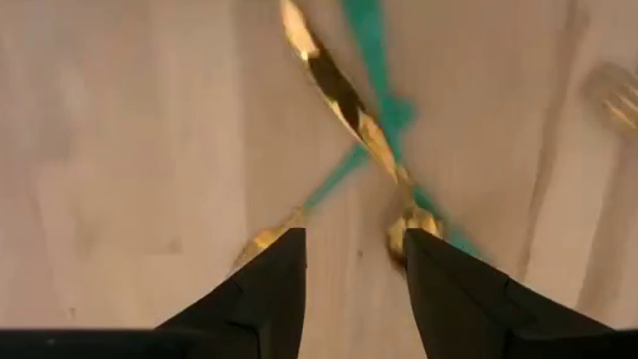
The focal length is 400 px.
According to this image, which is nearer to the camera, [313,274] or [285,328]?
[285,328]

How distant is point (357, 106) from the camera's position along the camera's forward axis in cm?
24.1

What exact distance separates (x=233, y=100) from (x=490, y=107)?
15.5 centimetres

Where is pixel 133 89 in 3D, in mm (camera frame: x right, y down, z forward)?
(-112, -54, 244)

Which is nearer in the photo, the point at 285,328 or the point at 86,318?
the point at 285,328

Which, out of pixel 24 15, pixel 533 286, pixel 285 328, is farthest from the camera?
pixel 533 286

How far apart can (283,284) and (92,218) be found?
0.246 metres

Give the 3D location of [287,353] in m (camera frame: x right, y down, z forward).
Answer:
(-0.006, 0.034, 0.078)

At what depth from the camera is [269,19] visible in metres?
0.230

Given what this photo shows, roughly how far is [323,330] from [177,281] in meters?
0.110

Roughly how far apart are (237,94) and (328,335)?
7.19 inches

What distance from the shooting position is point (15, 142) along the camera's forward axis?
0.841 ft

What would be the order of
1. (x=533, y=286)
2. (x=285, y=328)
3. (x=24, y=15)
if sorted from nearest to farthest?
(x=285, y=328) → (x=24, y=15) → (x=533, y=286)

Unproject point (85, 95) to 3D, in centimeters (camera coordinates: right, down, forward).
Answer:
(-14.2, -5.1, 24.6)

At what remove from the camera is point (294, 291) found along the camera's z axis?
0.081m

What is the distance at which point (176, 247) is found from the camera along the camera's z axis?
27.7 cm

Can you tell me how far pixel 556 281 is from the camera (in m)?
0.276

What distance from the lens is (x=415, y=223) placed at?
26.3 centimetres

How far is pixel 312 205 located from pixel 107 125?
0.137m

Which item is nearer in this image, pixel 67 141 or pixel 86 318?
pixel 67 141

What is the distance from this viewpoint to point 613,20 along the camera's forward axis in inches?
8.81

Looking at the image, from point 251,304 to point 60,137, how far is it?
0.247 meters

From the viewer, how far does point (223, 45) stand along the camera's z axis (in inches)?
9.25
